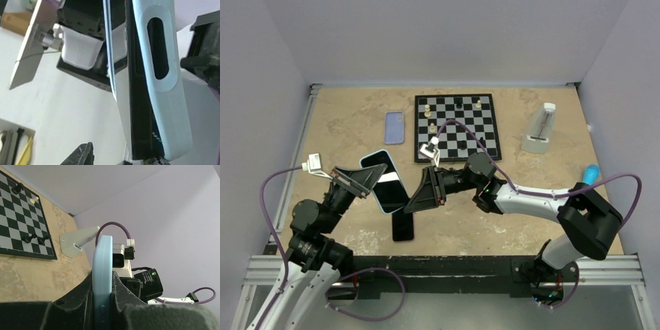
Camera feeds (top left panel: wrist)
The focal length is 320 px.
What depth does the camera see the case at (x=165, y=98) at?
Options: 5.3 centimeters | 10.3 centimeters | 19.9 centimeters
10.3 centimeters
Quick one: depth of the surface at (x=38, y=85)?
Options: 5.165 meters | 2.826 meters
2.826 meters
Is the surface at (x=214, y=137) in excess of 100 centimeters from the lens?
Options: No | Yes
No
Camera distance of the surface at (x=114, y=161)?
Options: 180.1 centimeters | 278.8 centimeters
278.8 centimeters
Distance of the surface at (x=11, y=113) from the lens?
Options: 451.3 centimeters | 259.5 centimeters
259.5 centimeters
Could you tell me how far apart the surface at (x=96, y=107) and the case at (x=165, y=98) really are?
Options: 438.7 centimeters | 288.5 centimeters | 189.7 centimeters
288.5 centimeters
